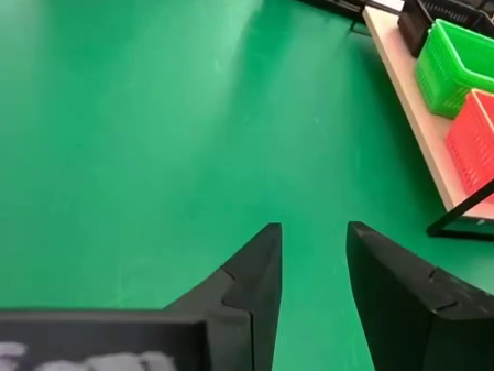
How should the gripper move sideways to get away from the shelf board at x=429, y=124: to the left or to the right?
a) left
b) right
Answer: a
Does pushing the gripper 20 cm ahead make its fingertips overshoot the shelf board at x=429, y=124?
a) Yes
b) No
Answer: b
